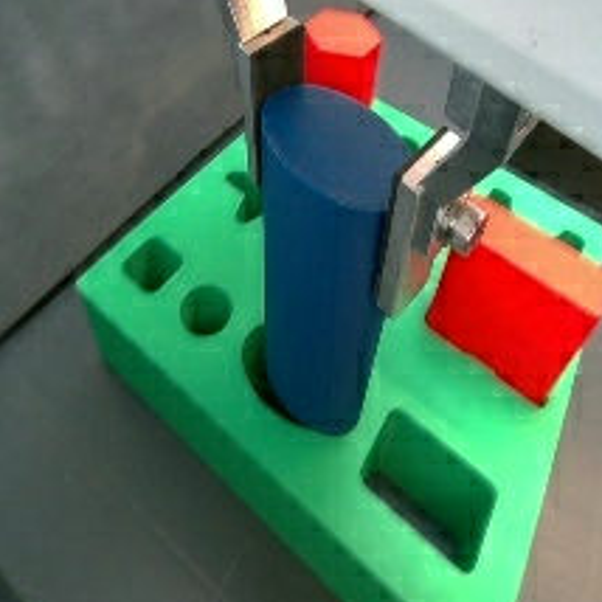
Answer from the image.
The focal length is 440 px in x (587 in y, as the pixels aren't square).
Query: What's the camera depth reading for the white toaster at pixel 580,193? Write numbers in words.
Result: no white toaster in view
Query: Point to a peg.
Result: 319,257
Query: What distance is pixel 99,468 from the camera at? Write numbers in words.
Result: twenty-three centimetres
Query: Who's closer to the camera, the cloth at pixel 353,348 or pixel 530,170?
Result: not in this picture
